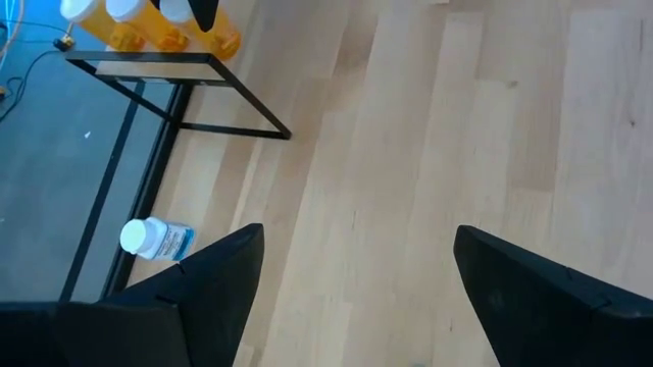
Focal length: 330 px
In the camera view, is neither 'the gripper is right of the small bottle at x=157, y=240' nor 'the small bottle at x=157, y=240 is left of the gripper' false? Yes.
Relative to the small bottle at x=157, y=240, is steering to the right a move away from or toward it? Away from.
If someone said the camera shows the white cap at x=176, y=15 on the gripper's right, would you agree or disagree? Disagree.
Should someone behind the camera, looking the same way, grab the white cap at x=176, y=15 with their left or right hand if they want to reach across their body? Right.
Sweeping your gaze down the frame from its upper edge, which would you notice first, the small bottle at x=157, y=240 or the white cap at x=176, y=15? The white cap.
